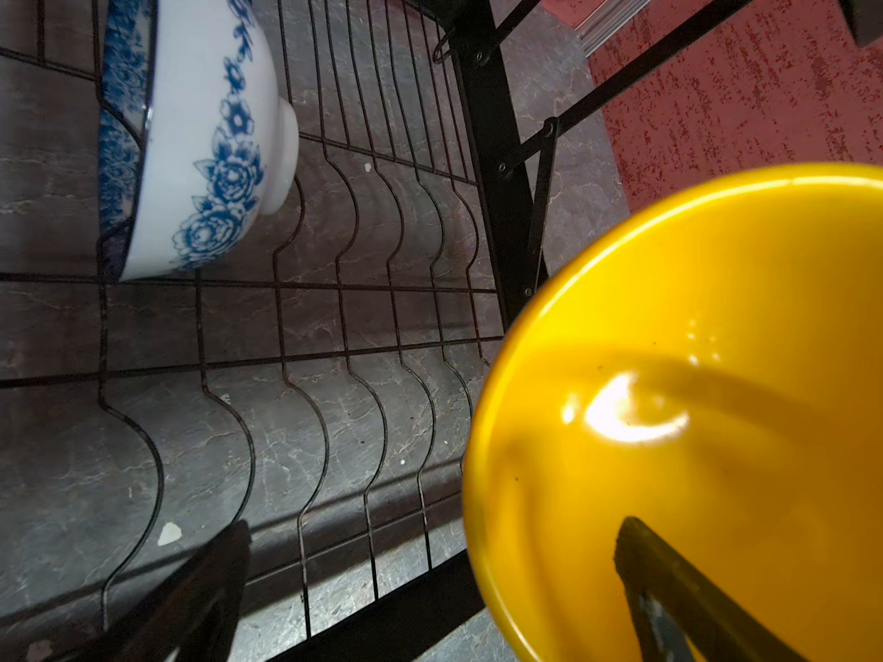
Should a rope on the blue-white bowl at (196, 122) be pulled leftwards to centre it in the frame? No.
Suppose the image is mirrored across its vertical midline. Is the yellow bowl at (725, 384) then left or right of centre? Left.
